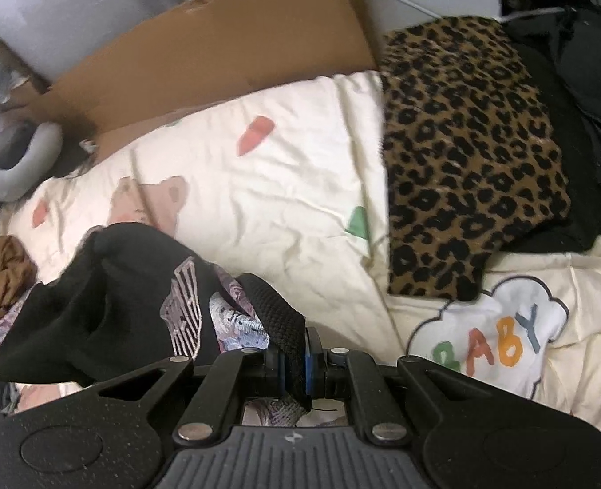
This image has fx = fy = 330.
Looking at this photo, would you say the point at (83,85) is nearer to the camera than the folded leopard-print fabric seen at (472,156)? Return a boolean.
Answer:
false
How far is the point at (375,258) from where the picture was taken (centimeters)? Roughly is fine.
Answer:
35 centimeters
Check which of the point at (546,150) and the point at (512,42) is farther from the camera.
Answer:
the point at (512,42)
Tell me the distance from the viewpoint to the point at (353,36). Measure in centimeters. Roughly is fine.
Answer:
40 centimeters
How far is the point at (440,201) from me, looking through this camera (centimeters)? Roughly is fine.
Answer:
30 centimeters
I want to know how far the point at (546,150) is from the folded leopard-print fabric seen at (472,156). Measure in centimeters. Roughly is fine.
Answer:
9 centimeters
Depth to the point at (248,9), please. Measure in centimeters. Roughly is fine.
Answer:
38 centimeters
